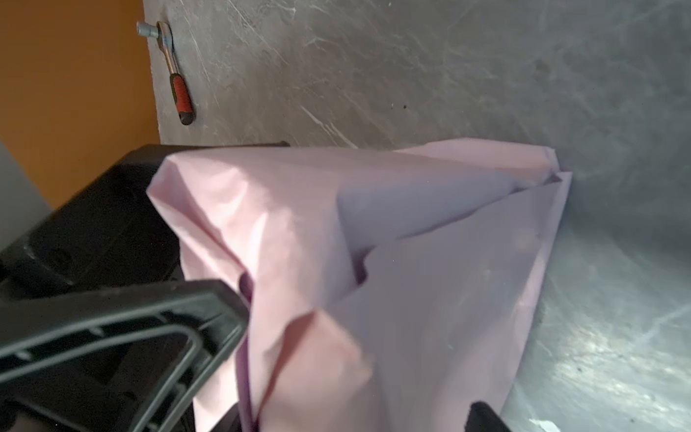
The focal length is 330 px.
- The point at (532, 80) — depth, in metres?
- Around 0.143 metres.
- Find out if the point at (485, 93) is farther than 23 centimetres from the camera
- no
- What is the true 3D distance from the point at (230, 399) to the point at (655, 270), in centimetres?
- Close to 15.7 centimetres.
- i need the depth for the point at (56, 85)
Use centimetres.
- Estimated at 55.1 centimetres.
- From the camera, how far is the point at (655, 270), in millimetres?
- It's roughly 118 millimetres from the lens.
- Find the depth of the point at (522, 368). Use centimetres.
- 15.9 centimetres from the camera.
